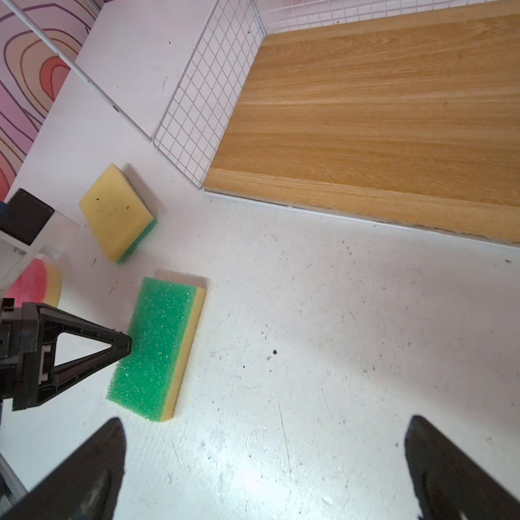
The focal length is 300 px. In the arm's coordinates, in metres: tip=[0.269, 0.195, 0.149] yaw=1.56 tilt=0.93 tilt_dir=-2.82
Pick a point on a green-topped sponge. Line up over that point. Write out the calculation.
Green-topped sponge: at (143, 389)
Spot straight below the gripper: (341, 413)
Gap right in the picture ≈ -0.179 m
Gap up in the picture ≈ 0.014 m
Picture right, in the arm's axes = (cos(yaw), sin(yaw)) = (cos(1.56), sin(1.56)) = (0.011, 1.000)
Picture up, in the arm's axes = (-sin(yaw), cos(yaw)) = (-1.000, 0.011)
Move = gap right × picture right + gap up × picture up = -0.179 × (0.011, 1.000) + 0.014 × (-1.000, 0.011) = (-0.016, -0.179) m
Goal = tip + move = (0.269, 0.195) + (-0.016, -0.179) = (0.253, 0.016) m
Distance to move = √((-0.016)² + (-0.179)²) = 0.180 m
Lined up to begin with (within 0.02 m)? 0.180 ≥ 0.02, so no
